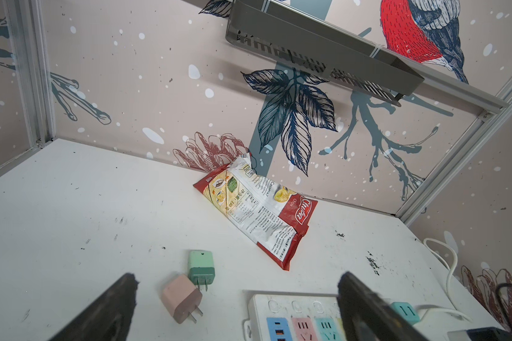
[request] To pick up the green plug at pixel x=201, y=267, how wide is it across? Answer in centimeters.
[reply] 4.2 cm
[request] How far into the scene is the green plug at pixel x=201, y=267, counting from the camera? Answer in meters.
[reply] 0.338 m
